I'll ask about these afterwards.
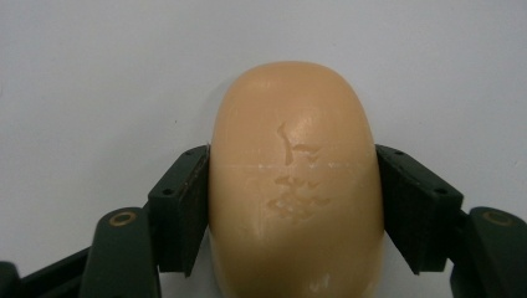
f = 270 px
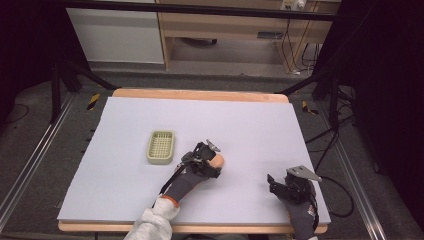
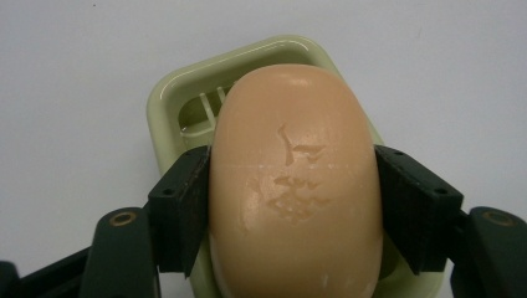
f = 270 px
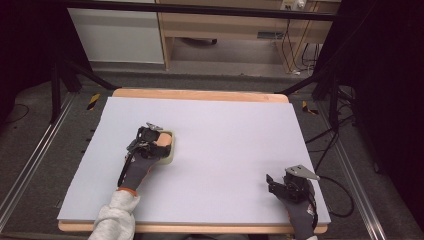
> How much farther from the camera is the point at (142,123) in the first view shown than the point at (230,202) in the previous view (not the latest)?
4.1 centimeters.
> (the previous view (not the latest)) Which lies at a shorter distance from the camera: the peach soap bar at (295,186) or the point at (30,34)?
The peach soap bar at (295,186).
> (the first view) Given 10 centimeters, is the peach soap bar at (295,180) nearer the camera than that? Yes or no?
Yes.
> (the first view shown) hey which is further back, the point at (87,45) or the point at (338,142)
The point at (87,45).
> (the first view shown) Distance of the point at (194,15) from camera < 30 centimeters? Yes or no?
Yes.
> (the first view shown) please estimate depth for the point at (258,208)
~7.1 centimeters.
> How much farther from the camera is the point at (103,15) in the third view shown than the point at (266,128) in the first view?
9.9 centimeters.
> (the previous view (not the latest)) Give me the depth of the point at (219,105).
~13.3 centimeters.
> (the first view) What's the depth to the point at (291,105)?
~8.0 centimeters.
